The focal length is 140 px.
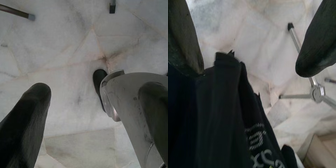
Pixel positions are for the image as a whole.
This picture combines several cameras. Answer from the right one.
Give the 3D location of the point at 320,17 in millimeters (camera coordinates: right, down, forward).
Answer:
(36, -36, 76)

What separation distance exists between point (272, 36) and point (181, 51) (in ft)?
2.403

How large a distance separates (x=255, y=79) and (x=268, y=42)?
227mm

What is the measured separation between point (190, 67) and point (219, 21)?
0.639 metres

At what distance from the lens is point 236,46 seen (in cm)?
71.9

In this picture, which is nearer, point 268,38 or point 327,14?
point 327,14

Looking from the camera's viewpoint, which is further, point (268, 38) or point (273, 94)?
point (273, 94)

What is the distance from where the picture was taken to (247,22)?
0.677 m

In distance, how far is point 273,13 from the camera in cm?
69.0

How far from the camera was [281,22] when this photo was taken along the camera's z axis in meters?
0.722

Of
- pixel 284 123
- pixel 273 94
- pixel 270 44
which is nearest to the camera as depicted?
pixel 270 44

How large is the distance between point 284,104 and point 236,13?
26.71 inches

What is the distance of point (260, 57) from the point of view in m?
0.788

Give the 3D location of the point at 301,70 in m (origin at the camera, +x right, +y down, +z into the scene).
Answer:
(0.035, -0.009, 0.100)

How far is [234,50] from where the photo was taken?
72.6 cm

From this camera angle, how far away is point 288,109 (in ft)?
3.479

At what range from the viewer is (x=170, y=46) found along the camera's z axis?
62mm
